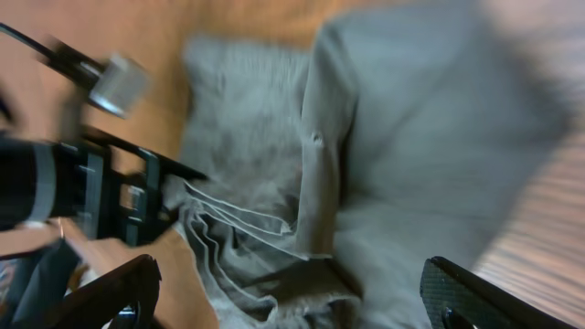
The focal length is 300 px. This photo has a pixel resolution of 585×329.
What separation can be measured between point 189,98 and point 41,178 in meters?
0.167

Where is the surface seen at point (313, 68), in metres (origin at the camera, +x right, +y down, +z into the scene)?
(0.017, -0.065, 0.205)

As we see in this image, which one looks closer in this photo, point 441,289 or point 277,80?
point 441,289

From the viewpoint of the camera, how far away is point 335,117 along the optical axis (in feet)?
0.677

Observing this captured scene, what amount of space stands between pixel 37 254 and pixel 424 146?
0.935 meters

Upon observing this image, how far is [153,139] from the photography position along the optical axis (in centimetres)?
38.9

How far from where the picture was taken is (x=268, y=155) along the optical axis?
0.866 feet

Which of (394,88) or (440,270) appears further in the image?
(394,88)

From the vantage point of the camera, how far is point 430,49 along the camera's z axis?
0.177m

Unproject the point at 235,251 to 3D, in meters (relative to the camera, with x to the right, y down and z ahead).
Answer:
(-0.044, 0.072, 0.239)

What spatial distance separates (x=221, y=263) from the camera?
241 mm

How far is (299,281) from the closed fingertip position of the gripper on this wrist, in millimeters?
137

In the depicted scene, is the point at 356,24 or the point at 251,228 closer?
the point at 356,24

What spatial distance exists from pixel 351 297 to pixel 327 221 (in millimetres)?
64

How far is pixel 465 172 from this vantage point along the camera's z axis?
179mm

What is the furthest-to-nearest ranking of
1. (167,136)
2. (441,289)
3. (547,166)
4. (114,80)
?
(167,136)
(114,80)
(547,166)
(441,289)

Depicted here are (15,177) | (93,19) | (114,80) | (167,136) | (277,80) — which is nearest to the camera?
(15,177)

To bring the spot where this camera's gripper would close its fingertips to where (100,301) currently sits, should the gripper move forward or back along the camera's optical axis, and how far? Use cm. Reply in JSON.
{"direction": "back", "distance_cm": 2.8}

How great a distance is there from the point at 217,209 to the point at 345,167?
0.346 ft

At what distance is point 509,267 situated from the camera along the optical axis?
174 mm

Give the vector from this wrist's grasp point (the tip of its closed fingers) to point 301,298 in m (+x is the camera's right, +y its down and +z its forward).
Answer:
(0.008, 0.059, 0.111)

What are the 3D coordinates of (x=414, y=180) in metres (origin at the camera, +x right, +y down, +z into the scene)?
(0.083, 0.012, 0.198)

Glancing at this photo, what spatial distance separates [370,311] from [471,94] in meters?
0.168

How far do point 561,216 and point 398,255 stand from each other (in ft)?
0.308

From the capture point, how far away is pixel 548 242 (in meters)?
0.161

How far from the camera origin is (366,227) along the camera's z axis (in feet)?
0.727

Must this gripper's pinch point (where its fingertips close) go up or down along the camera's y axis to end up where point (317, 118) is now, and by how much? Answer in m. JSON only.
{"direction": "up", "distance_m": 0.066}
